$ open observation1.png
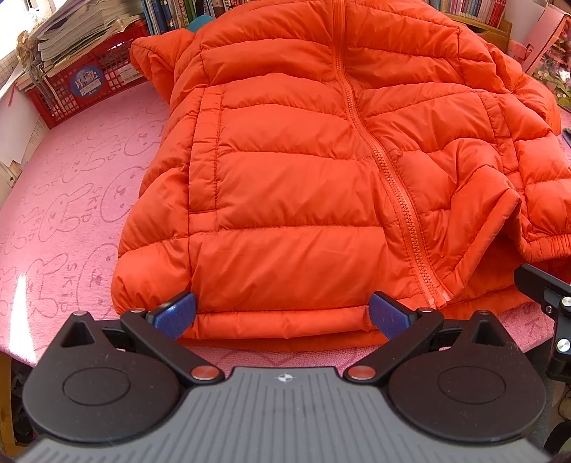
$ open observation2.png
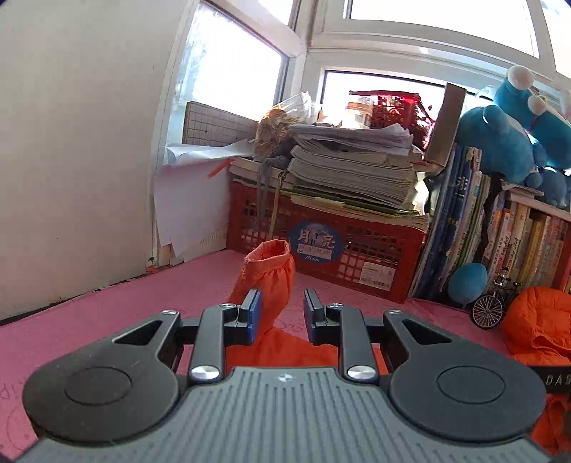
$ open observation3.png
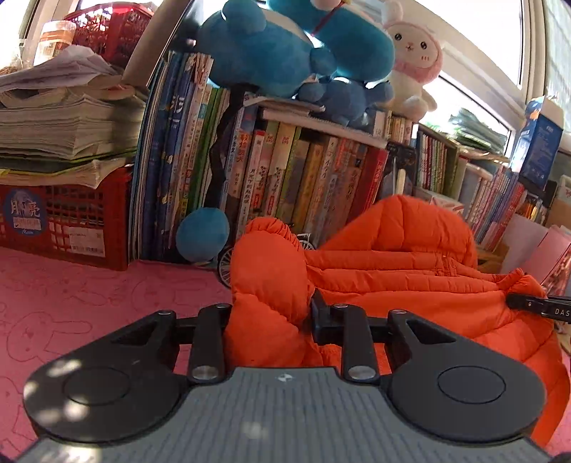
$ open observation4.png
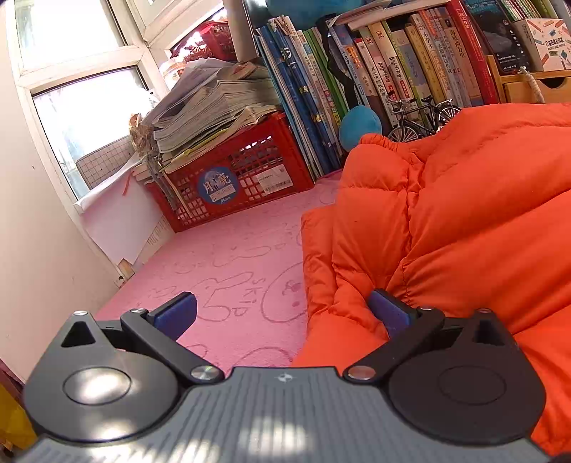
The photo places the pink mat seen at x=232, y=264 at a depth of 0.319 metres.
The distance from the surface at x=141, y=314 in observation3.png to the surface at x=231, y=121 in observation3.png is 0.261 metres.
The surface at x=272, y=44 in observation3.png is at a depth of 0.276 metres.
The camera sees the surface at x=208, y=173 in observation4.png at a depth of 0.499 metres.
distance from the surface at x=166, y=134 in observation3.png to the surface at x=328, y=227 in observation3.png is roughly 0.286 metres
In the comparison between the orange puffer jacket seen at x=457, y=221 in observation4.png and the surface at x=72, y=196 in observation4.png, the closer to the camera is the orange puffer jacket seen at x=457, y=221 in observation4.png.
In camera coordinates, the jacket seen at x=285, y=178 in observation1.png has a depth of 0.163 metres.
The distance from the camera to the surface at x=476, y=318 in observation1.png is 0.077 metres.
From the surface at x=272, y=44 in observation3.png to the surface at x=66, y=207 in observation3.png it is 0.341 metres.
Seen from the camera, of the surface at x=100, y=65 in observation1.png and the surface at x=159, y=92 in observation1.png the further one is the surface at x=100, y=65 in observation1.png.
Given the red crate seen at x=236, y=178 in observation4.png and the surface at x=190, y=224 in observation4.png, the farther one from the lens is the surface at x=190, y=224 in observation4.png.
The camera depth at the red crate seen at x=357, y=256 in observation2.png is 0.442 metres.
